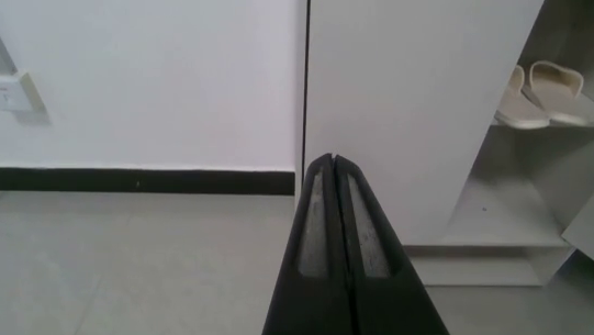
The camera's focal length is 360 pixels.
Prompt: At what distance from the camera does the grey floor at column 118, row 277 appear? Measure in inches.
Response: 26.9

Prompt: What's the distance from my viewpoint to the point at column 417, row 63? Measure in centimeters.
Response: 40.6

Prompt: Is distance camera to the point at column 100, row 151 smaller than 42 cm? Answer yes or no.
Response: no

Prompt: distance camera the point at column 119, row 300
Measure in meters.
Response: 0.648

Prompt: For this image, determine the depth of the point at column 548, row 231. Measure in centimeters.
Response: 60.2

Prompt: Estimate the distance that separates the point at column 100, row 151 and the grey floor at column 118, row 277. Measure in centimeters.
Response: 28.0

